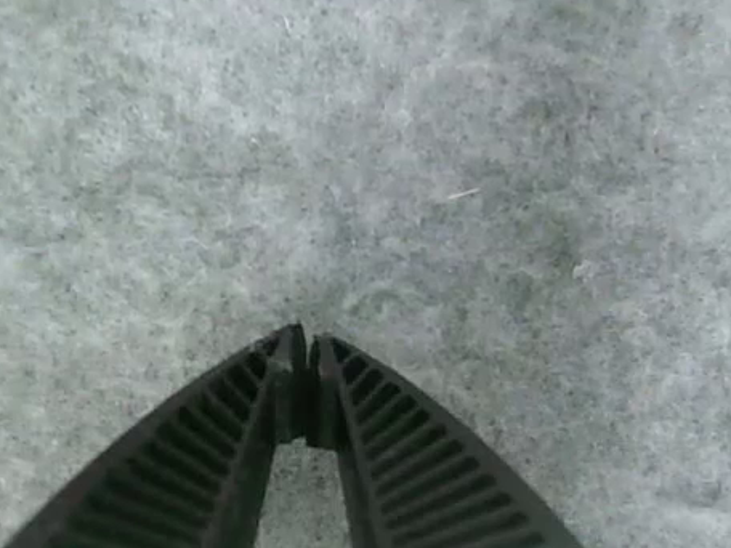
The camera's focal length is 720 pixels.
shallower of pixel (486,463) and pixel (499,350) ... Pixel (486,463)
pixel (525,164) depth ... 6.1 inches
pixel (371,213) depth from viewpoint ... 5.8 inches
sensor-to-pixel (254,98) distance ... 5.6 inches
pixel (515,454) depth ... 6.0 inches
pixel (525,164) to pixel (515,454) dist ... 2.4 inches
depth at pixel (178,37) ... 5.5 inches
